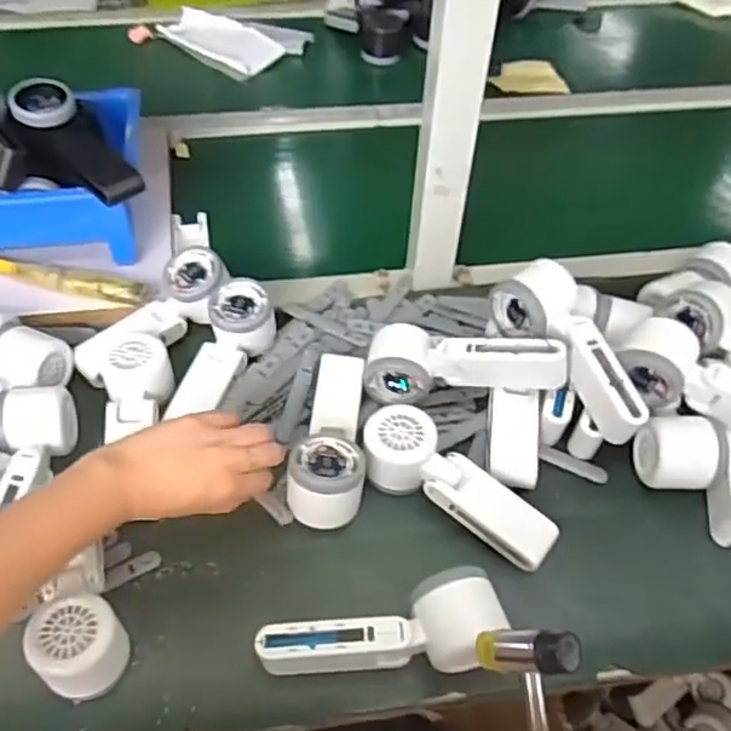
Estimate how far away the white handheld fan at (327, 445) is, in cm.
57.2
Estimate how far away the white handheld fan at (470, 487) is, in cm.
54.0
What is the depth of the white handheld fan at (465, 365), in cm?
59.5
